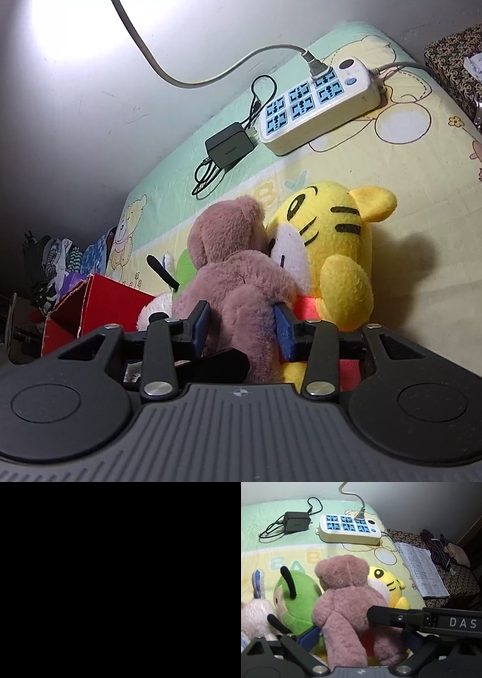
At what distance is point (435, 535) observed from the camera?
85.9cm

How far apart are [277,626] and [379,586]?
0.149 m

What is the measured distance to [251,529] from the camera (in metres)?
0.293

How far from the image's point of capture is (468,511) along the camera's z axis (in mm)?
703

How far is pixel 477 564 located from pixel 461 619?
7.965ft

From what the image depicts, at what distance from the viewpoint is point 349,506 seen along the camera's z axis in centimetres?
48.9

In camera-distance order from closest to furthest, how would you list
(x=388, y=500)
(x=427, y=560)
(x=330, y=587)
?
(x=330, y=587) < (x=388, y=500) < (x=427, y=560)

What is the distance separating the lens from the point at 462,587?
2.265 ft

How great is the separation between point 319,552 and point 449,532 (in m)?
0.973

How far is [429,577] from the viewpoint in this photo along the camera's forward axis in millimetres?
583

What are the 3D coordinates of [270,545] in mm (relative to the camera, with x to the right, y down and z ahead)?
(-214, -85, 284)

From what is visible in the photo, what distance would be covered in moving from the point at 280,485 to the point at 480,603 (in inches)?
95.98

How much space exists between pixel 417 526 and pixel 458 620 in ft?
2.639

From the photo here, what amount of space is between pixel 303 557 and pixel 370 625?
22.7cm

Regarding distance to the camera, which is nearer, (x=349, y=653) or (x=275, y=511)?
(x=349, y=653)

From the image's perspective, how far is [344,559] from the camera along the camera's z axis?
0.570 feet

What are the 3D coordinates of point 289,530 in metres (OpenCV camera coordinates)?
(-0.180, -0.128, 0.312)

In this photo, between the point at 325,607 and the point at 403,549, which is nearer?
the point at 325,607

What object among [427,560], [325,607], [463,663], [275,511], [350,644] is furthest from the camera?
[427,560]

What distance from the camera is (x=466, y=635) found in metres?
0.071

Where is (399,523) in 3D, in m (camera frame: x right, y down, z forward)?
(0.198, -0.305, 0.706)

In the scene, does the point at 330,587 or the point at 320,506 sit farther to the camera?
the point at 320,506

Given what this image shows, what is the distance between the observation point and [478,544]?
0.961 metres
